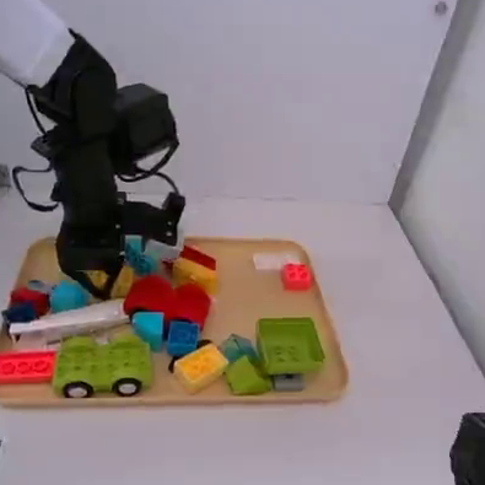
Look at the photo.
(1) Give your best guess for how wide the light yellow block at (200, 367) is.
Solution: The real width of the light yellow block at (200, 367) is roughly 5.2 centimeters.
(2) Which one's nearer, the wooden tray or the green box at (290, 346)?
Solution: Comparing the wooden tray and the green box at (290, 346), the smaller distance from the camera belongs to the green box.
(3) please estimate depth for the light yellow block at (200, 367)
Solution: From where the picture was taken, the light yellow block at (200, 367) is about 49.6 centimeters away.
